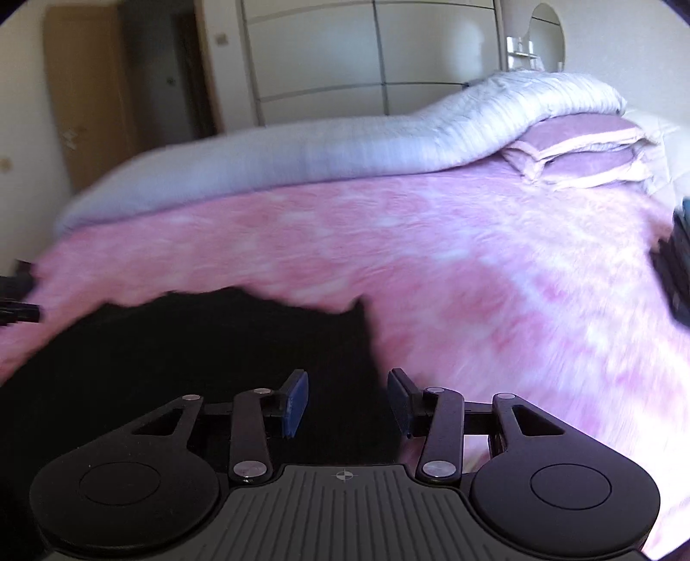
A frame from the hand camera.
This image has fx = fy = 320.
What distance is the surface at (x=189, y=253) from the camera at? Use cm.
53.1 centimeters.
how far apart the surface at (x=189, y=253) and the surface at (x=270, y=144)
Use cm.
39.3 centimeters.
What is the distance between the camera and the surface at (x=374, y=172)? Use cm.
72.0 centimeters.
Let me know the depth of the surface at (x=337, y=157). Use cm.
71.0 centimeters.
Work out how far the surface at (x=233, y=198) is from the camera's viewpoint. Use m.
0.739 meters.
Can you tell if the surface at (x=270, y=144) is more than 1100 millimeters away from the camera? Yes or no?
No.
